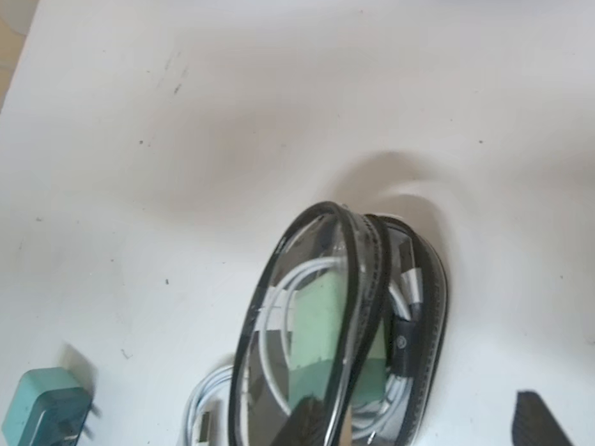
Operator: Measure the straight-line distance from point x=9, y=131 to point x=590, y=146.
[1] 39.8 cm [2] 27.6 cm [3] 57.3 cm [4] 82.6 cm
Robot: 3
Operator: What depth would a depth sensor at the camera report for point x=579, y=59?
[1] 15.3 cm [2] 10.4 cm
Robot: 1
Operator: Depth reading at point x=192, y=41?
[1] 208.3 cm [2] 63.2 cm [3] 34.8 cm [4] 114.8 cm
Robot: 3
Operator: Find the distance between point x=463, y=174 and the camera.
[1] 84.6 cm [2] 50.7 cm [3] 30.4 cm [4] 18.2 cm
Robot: 4
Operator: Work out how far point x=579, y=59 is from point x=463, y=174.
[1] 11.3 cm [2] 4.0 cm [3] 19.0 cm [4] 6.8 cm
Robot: 4
